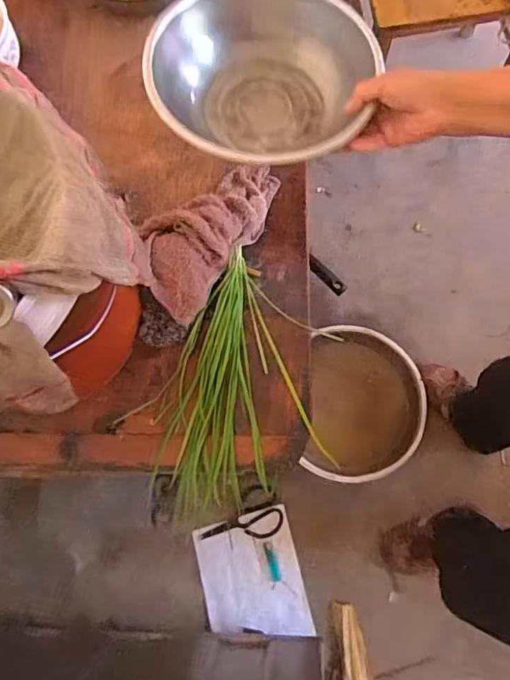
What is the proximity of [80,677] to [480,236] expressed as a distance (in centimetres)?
118.6

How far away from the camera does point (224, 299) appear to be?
603 millimetres

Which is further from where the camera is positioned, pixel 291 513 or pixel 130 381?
pixel 291 513

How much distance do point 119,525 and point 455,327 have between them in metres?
0.847

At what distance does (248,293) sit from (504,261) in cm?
88.2

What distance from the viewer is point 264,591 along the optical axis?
1084 mm

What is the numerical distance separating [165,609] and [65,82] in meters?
0.962

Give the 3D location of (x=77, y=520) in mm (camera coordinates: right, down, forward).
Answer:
(-351, 351, 1092)

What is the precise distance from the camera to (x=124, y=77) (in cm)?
70.1

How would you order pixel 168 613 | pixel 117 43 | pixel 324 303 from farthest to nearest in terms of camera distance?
1. pixel 324 303
2. pixel 168 613
3. pixel 117 43

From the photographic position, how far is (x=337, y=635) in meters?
1.056

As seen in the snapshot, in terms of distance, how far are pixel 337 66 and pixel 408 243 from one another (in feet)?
2.516

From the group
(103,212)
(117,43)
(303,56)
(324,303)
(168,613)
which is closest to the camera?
(103,212)

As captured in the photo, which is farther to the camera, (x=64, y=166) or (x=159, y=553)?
(x=159, y=553)

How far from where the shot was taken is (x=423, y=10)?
36.55 inches

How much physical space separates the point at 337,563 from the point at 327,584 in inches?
1.68

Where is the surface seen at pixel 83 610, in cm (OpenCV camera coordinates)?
(-31.6, 49.6, 104.2)

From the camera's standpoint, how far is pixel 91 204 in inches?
15.35

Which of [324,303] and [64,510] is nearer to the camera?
[64,510]

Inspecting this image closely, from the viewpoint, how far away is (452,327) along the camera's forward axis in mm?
1186

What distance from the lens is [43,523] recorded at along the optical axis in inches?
42.27

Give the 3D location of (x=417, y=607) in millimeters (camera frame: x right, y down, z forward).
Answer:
(324, 521, 1068)

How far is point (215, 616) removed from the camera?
42.30 inches
